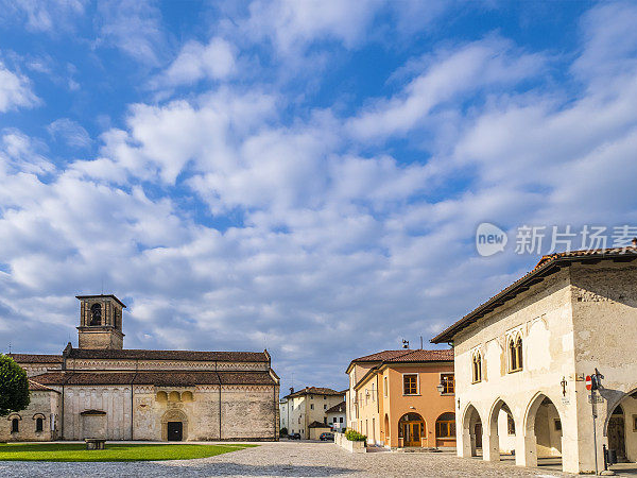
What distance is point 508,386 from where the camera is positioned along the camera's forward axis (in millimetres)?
24342

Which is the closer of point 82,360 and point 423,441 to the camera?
point 423,441

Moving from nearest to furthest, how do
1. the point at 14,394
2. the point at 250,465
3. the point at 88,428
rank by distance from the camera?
the point at 250,465, the point at 14,394, the point at 88,428

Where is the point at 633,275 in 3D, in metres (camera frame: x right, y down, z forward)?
(9.28, 1.08, 18.97)

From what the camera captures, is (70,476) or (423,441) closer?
(70,476)

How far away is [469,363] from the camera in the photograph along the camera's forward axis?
30.7m

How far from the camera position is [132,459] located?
2890cm

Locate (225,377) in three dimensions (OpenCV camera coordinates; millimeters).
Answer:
(-9740, 14490, 64959)

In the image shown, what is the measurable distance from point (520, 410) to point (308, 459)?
12.2m

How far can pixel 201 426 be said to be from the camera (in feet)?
202

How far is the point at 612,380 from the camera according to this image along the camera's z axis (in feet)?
60.7

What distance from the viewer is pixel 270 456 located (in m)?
33.6

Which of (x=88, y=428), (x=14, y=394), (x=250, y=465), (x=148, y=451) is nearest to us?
(x=250, y=465)

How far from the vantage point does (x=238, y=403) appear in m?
62.5

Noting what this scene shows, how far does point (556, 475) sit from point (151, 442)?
1781 inches

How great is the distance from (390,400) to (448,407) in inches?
146

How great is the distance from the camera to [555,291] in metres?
20.0

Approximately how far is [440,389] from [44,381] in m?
42.6

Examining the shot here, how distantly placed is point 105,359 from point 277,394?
65.2ft

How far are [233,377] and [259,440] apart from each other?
7.07m

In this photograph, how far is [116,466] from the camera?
24062 millimetres

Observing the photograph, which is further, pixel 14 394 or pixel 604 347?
pixel 14 394

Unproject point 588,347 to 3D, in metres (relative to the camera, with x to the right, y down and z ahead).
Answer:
(7.83, 3.16, 18.60)
